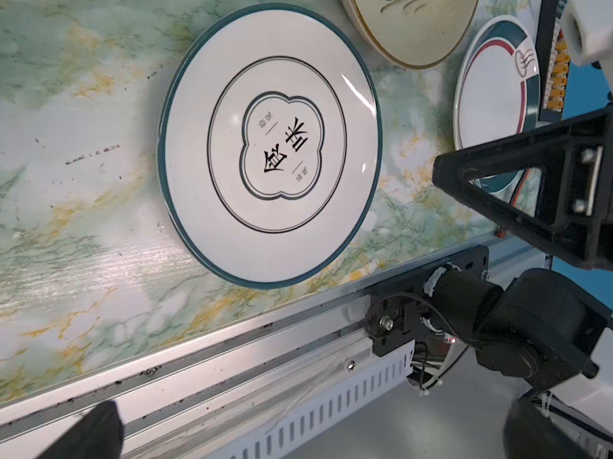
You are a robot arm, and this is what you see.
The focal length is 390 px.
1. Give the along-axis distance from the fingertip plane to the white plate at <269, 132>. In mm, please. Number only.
212
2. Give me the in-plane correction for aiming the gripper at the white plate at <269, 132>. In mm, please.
26 to the left, 1 up
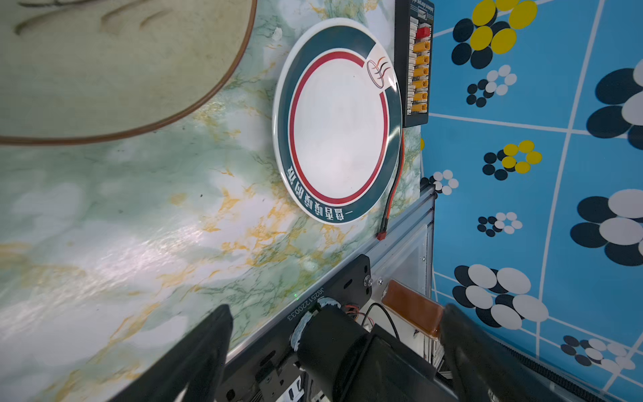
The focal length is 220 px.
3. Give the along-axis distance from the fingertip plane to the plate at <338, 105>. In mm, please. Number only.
176
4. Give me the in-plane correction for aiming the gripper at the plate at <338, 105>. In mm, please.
6 to the right, 56 up
